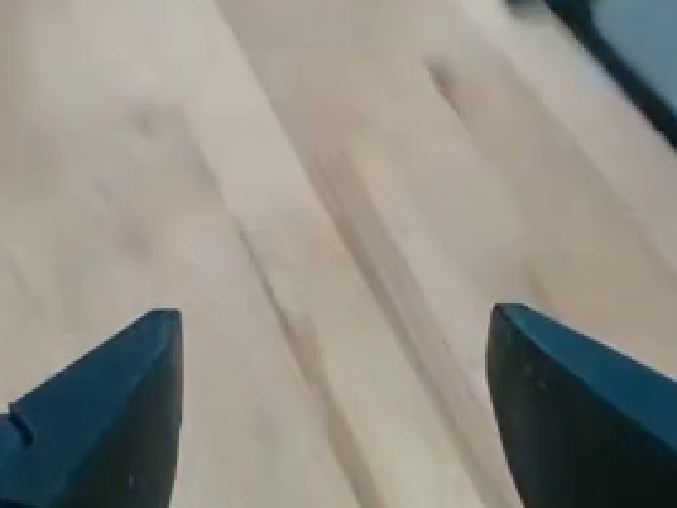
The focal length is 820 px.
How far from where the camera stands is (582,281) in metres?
0.41

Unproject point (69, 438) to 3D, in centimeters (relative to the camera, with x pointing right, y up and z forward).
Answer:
(-2.3, -1.6, 6.9)

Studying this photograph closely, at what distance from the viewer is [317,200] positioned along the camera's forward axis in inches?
17.13

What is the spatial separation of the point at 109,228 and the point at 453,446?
203 millimetres

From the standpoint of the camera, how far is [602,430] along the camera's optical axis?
3.16 inches

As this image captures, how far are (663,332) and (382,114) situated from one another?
18.3cm

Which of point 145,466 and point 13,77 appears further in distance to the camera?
point 13,77

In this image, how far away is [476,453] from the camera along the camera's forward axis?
36.5 cm

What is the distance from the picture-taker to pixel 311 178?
17.46 inches

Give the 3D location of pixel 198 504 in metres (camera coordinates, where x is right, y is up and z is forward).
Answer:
(-0.060, -0.105, 0.350)

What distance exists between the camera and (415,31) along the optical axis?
0.51 metres

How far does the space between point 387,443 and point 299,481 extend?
0.04m

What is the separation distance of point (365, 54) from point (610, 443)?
1.435 ft

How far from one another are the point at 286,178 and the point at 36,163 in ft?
0.47

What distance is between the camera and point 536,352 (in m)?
0.09

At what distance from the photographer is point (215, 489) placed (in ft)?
1.16

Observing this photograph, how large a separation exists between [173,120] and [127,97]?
3.5cm

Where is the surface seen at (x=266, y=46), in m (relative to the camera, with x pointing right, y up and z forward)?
(-0.045, 0.128, 0.497)

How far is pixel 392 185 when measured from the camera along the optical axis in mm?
441

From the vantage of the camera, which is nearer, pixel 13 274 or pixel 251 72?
pixel 13 274

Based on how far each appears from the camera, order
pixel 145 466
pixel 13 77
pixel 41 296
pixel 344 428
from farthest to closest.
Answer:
pixel 13 77 > pixel 41 296 > pixel 344 428 > pixel 145 466

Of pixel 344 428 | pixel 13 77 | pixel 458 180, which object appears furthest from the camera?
pixel 13 77

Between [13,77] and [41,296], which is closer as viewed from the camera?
[41,296]
